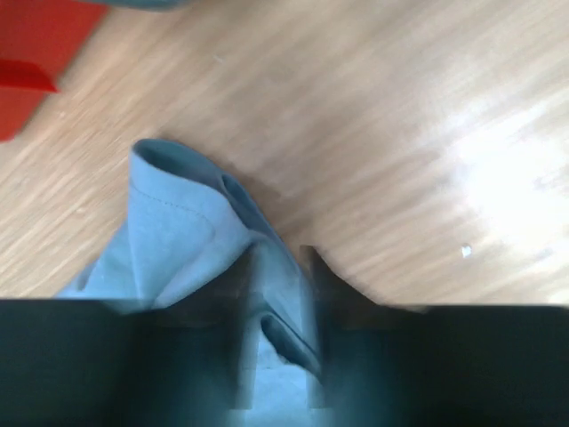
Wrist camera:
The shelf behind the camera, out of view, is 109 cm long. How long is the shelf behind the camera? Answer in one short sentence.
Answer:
The shelf is 109 cm long.
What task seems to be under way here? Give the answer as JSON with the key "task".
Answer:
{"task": "handling or folding a piece of fabric"}
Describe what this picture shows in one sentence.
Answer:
A close view from above of a folded blue-grey cloth between dark gripper fingers on a light wood surface, with part of a red object in the top left corner.
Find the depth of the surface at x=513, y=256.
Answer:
Approx. 6.2 inches.
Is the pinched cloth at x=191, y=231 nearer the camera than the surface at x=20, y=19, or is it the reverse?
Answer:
The surface at x=20, y=19.
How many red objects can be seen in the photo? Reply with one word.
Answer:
One
